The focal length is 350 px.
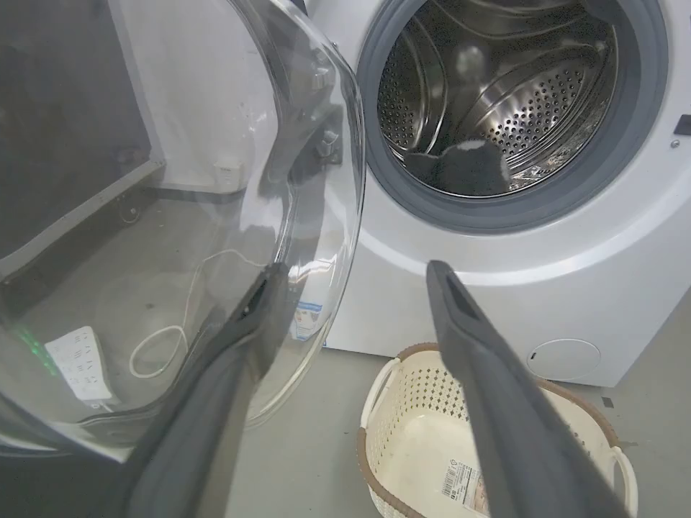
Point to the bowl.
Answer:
(119, 216)

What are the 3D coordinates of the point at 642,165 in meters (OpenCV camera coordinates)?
(0.353, -0.112, 0.390)

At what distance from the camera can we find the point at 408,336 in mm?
629

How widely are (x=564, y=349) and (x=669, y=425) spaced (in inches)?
9.73

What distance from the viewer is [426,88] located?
72.6cm

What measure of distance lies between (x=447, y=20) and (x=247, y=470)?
870 mm

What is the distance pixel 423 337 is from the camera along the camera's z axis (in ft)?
2.044

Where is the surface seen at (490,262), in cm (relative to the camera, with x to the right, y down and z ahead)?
(21.6, 0.6, 51.6)

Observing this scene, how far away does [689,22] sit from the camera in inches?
11.90

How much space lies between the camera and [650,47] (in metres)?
0.320

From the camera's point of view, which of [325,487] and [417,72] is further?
[417,72]

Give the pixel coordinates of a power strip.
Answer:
(79, 359)

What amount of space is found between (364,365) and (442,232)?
0.329 m

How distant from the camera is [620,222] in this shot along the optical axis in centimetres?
43.5

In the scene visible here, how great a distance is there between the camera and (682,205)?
387mm

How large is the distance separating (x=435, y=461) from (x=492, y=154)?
1.638 feet

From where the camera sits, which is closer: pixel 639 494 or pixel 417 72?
pixel 639 494

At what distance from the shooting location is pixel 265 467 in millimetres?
555
